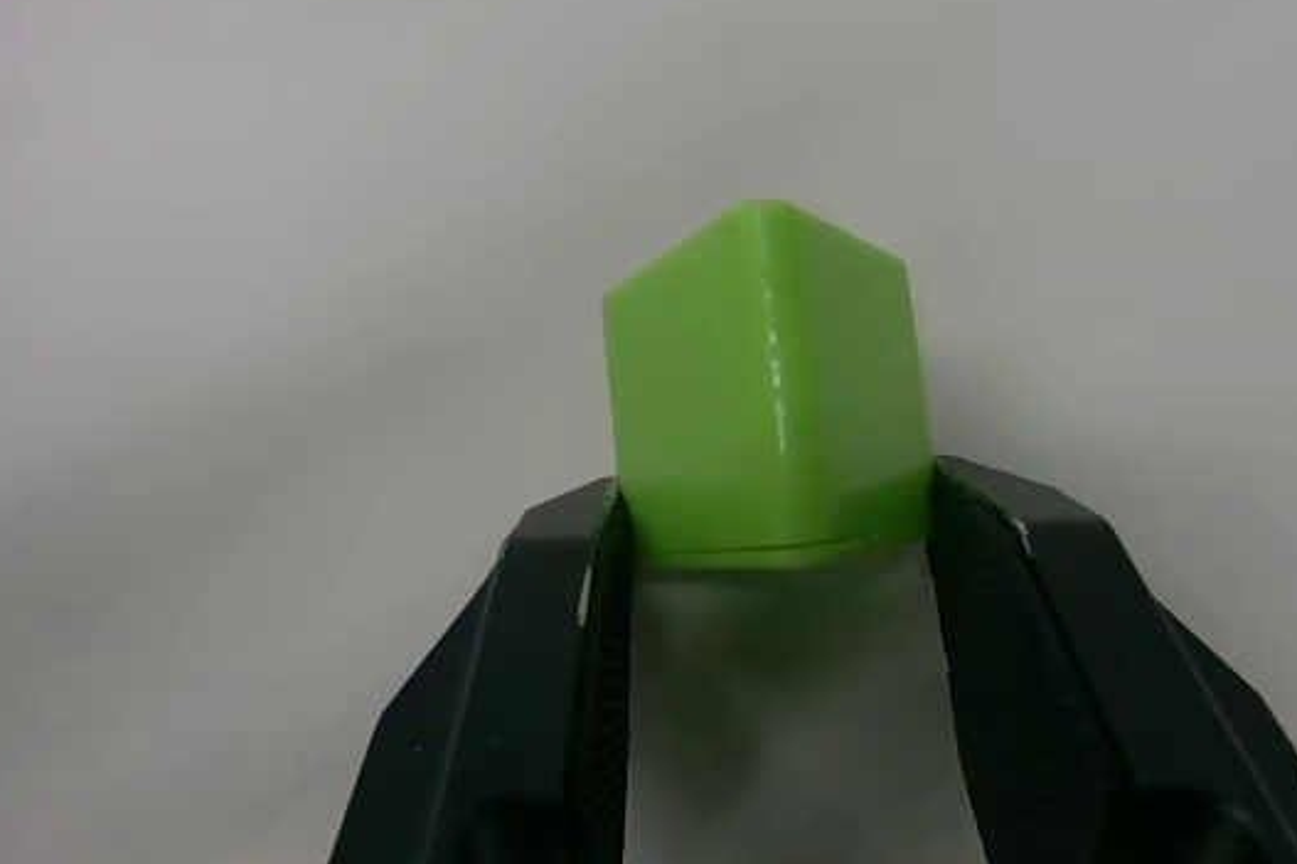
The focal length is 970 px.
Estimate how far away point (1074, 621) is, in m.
0.064
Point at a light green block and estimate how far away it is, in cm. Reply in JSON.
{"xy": [761, 348], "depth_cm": 7.7}
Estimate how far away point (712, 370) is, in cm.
8.1
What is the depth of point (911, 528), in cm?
8.6
